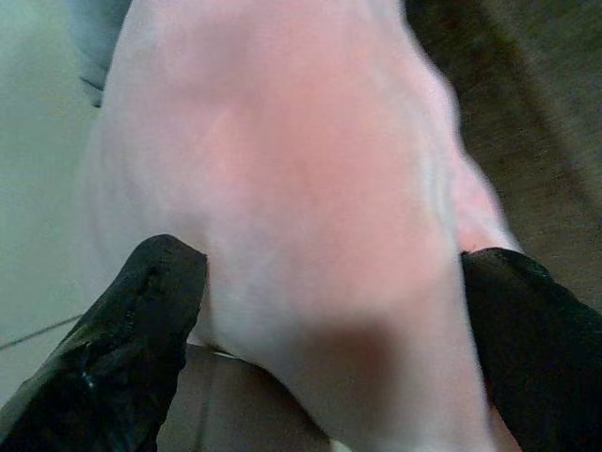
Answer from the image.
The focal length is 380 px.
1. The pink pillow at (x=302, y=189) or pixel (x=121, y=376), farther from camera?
The pink pillow at (x=302, y=189) is the farther one.
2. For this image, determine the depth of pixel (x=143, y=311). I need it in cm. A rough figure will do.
That's 7 centimeters.
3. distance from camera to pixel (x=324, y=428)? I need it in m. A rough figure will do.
Roughly 0.10 meters.
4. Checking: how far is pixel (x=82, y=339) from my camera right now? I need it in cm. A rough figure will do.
The camera is 6 centimeters from pixel (x=82, y=339).
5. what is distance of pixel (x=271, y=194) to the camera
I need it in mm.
Looks like 84 millimeters.
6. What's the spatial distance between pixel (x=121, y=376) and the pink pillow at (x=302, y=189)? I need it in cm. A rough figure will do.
roughly 5 centimeters
